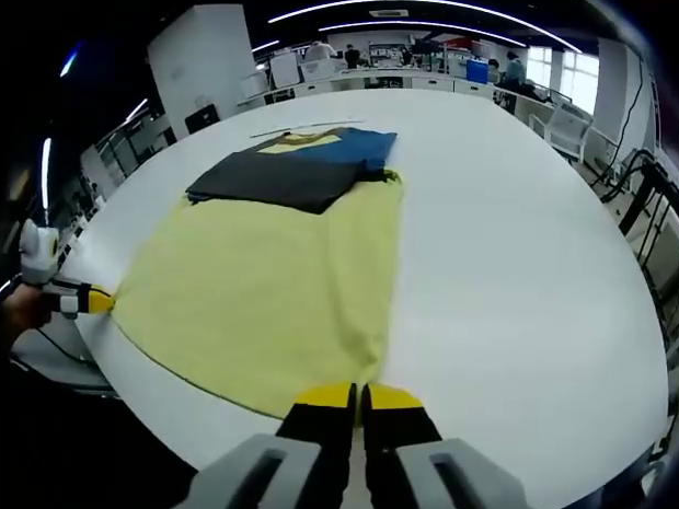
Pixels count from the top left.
The range from the camera to pixel [271, 313] is six inches.
Depth-wise, of pixel [345, 85] and pixel [251, 309], the nearer is pixel [251, 309].
In camera coordinates, pixel [280, 87] has a depth of seventy-six inches.
Measured from the camera, pixel [463, 380] is four inches away.
From the camera's viewpoint, the farther of pixel [322, 325] and pixel [318, 122] is pixel [318, 122].
distance from pixel [271, 313] to pixel [463, 380] is roughly five inches
